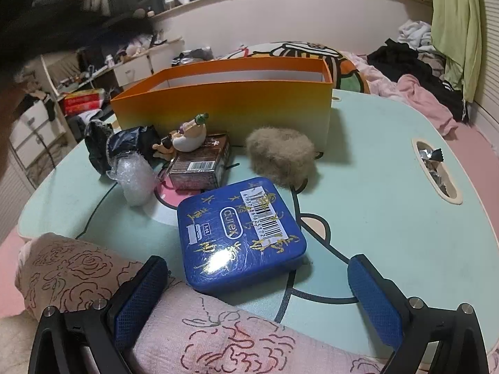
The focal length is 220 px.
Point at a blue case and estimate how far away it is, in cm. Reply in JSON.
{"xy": [241, 236], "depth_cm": 10.6}
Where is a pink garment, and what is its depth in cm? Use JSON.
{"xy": [420, 98], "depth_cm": 50.8}
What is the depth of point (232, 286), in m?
0.101
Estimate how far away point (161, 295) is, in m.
0.091
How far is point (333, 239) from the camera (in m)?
0.128
